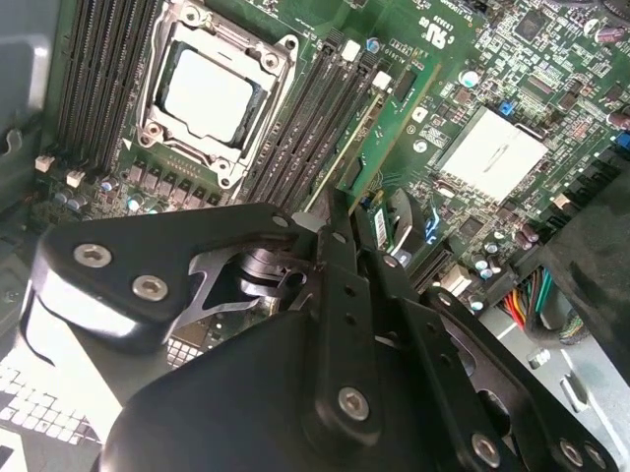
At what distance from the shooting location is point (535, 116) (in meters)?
0.22

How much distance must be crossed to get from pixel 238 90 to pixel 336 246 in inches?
5.33

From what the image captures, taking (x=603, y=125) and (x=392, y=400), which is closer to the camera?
(x=392, y=400)

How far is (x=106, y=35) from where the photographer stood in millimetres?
214

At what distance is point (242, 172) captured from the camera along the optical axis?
24.8cm

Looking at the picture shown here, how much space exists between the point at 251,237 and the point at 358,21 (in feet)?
0.49

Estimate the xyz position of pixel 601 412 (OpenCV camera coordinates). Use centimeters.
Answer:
(13.8, 8.6, 18.5)

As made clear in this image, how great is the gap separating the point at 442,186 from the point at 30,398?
0.873 ft

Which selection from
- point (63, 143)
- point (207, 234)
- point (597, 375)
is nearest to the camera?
point (207, 234)

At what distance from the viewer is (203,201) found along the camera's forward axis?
0.26m

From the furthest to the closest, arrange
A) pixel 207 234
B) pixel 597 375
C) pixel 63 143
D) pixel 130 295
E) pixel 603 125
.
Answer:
pixel 63 143
pixel 603 125
pixel 597 375
pixel 207 234
pixel 130 295

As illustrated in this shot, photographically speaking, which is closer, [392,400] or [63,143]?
[392,400]

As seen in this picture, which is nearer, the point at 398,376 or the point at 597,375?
the point at 398,376

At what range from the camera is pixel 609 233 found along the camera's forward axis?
0.19m

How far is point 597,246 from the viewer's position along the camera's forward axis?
7.74 inches

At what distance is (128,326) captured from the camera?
0.07m

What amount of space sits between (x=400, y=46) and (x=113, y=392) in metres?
0.20

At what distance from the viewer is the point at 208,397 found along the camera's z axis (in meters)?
0.06

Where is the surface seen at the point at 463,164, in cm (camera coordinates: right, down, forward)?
(8.6, -3.9, 22.2)

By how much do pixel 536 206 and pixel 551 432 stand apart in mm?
193

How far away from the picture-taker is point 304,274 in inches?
4.60

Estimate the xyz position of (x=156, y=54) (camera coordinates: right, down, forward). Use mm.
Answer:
(-87, -99, 215)
